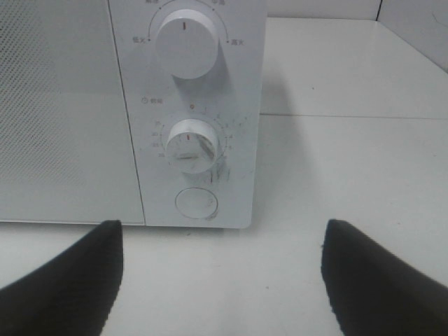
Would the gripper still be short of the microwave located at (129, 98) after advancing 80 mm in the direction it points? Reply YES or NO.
YES
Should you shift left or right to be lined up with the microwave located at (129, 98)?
left
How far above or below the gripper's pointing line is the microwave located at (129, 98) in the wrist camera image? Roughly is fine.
up by 22 mm
